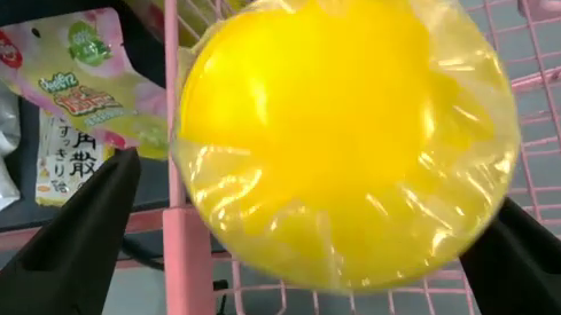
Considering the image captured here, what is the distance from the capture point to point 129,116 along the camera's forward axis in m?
0.36

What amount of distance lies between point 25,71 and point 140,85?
119 millimetres

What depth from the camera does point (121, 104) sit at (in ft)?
1.09

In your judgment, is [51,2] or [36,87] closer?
[36,87]

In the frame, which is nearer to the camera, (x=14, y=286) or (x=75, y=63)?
(x=14, y=286)

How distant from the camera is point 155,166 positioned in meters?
0.46

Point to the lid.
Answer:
(348, 128)

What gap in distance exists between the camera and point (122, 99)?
32.4cm

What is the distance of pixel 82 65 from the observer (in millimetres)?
299

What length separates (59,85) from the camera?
1.068ft

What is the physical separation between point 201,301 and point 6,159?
540 mm

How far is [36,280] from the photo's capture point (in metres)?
0.07

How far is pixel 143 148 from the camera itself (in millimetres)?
417

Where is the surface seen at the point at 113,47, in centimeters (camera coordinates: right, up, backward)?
(-12.5, 8.2, -27.8)

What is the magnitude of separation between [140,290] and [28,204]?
0.50 metres

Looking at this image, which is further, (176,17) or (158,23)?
(158,23)

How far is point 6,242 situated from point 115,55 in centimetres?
44.5

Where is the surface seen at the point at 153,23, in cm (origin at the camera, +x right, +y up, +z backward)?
(-14.4, 15.1, -42.3)
